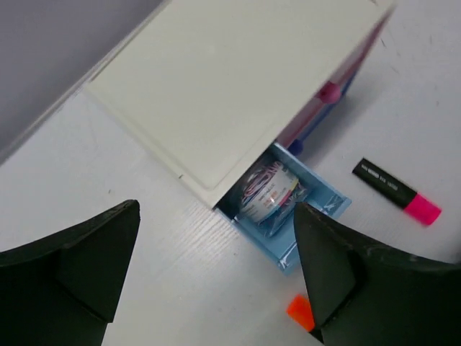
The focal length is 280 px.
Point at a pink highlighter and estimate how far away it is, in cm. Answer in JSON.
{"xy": [413, 203], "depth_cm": 32.9}
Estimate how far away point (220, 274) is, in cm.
36.1
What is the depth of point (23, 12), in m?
0.34
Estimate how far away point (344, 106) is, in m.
0.38
